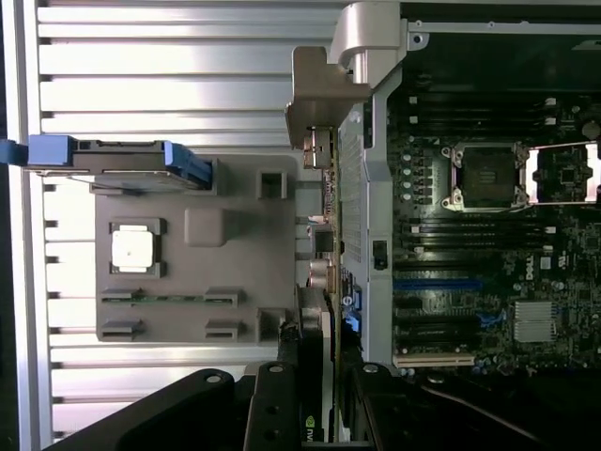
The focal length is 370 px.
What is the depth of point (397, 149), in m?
0.40
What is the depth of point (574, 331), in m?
0.41
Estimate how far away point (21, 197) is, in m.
0.40
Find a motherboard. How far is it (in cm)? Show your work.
Location: (495, 173)
Edges: (493, 95), (493, 372)
Size in the image = 372 - 95 = 277 px
True size ≈ 30.4 cm
Distance from the camera = focal length * true size / size in the image = 370 * 30.4 / 277 = 40.6 cm
